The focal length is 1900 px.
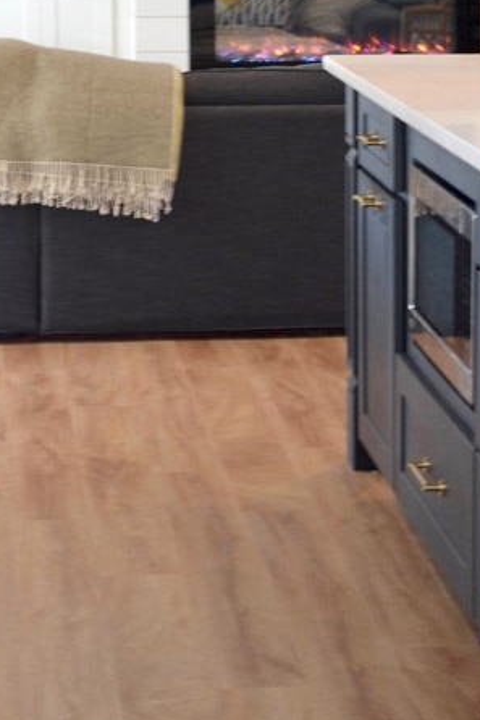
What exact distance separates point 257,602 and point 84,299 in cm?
203

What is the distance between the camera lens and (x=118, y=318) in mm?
5168

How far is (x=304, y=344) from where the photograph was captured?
17.1 ft

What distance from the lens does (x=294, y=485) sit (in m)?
3.94

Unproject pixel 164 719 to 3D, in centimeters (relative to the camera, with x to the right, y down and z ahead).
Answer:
(-11, 52, 275)

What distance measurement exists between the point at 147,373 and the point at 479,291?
7.26ft

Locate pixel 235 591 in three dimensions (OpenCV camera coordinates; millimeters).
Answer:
(-8, 401, 3304)

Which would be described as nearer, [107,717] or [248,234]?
[107,717]

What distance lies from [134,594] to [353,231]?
100 cm

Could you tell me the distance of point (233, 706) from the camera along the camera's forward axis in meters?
2.80

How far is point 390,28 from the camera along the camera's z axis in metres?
8.47

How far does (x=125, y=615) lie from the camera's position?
3186 millimetres

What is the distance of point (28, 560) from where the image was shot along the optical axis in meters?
3.47

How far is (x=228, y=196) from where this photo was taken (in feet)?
16.7

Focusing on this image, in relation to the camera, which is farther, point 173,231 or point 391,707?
point 173,231

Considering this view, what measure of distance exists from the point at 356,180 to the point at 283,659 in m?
1.23

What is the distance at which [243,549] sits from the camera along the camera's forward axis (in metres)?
3.53

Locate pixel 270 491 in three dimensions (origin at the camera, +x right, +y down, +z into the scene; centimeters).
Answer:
(6, 27, 389)

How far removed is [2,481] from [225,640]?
1032 millimetres

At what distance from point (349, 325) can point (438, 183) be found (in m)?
0.97

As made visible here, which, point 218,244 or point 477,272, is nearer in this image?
point 477,272
